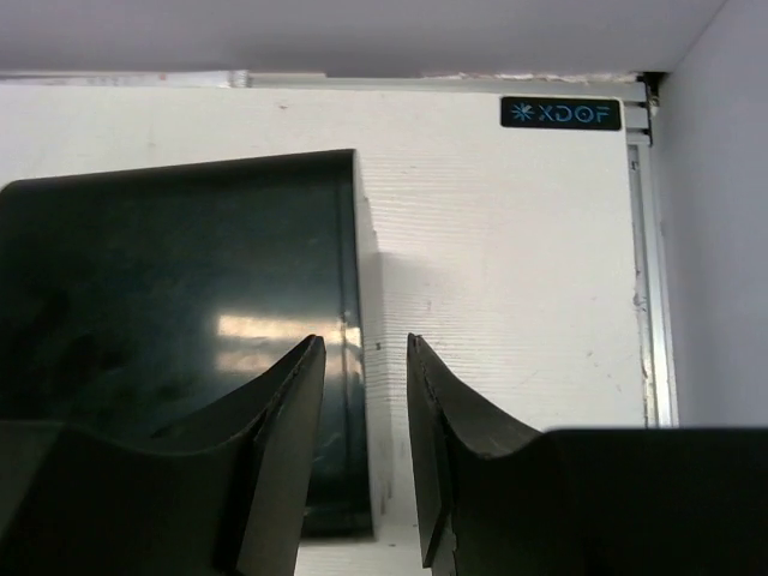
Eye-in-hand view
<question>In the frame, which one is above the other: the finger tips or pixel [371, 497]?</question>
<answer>the finger tips</answer>
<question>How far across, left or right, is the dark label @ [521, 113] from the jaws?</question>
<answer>132mm right</answer>
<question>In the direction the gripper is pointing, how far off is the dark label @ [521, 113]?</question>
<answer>328mm</answer>
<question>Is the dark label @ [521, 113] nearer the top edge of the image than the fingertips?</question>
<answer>yes</answer>
